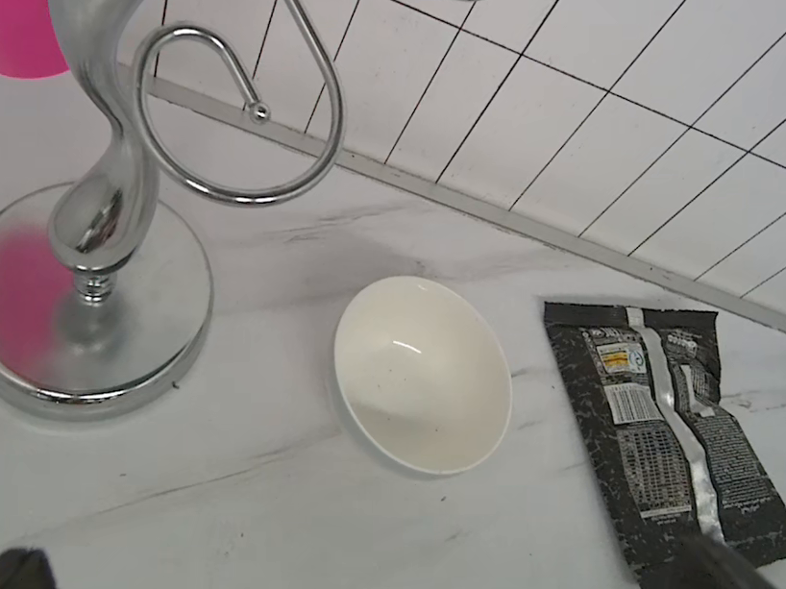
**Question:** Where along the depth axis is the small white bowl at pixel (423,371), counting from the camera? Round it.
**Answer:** About 18 inches from the camera.

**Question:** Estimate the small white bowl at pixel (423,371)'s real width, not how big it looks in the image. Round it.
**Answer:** About 4 inches across.

